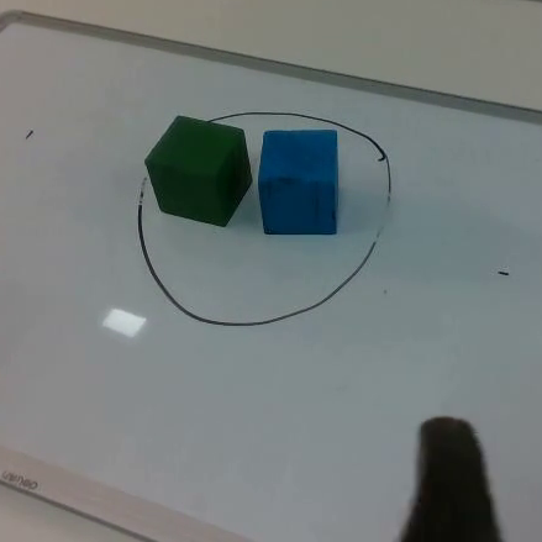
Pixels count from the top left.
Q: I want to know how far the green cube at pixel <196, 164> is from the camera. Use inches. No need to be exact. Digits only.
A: 19
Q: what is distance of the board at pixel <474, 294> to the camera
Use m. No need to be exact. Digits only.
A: 0.48
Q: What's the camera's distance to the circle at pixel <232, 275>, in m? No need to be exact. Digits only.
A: 0.49
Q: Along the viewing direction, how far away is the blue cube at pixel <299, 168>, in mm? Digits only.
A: 479
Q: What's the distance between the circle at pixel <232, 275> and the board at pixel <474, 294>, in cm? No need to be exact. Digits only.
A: 16
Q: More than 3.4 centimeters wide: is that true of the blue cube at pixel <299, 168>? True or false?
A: true
